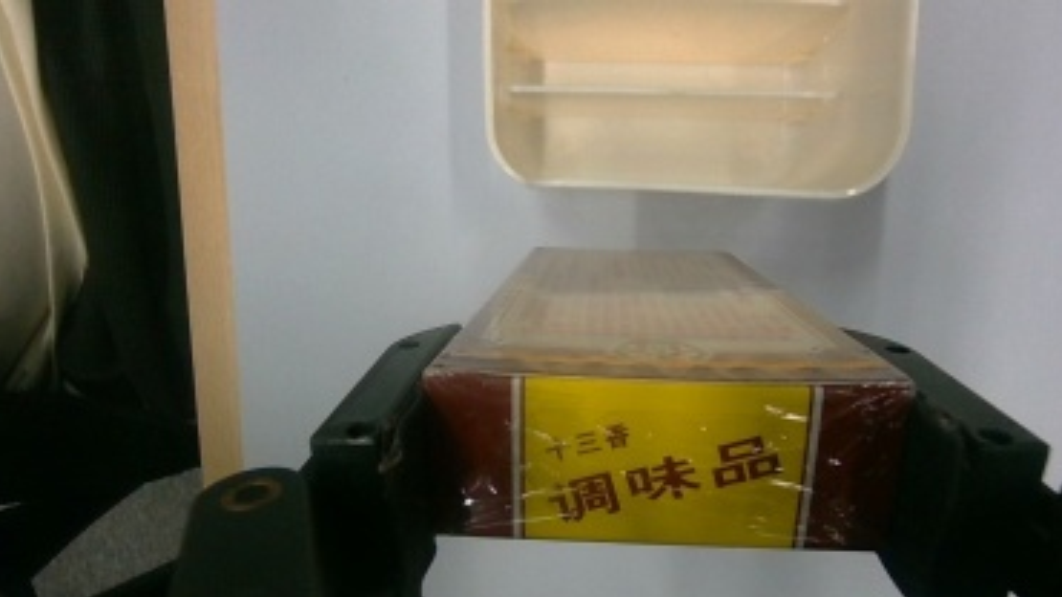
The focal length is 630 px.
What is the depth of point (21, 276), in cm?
33.0
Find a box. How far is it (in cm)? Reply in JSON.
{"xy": [664, 411], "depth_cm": 7.6}
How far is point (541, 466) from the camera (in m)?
0.079
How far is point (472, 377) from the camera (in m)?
0.077
